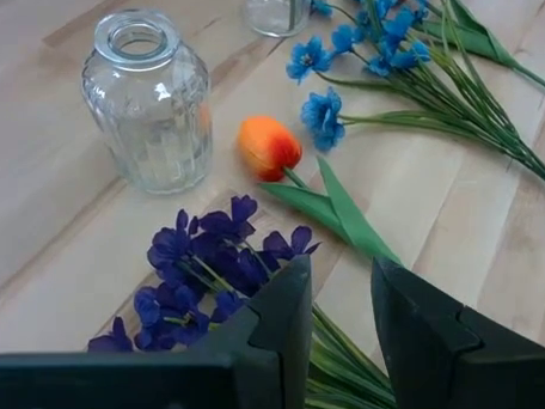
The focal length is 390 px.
range to the bloom at [319, 114] from gripper tips: 175 mm
sensor-to-orange bud at [269, 144] distance: 239 mm
sideways alignment to the orange bud at [269, 144]: 34 mm left
